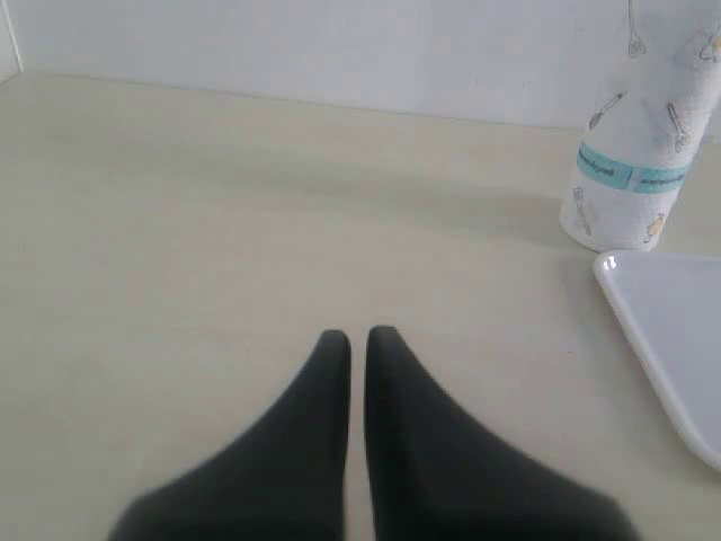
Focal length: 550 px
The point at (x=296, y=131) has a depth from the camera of 23 inches.
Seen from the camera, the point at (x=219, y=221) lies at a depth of 17 inches.
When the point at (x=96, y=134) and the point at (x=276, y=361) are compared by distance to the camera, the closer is the point at (x=276, y=361).
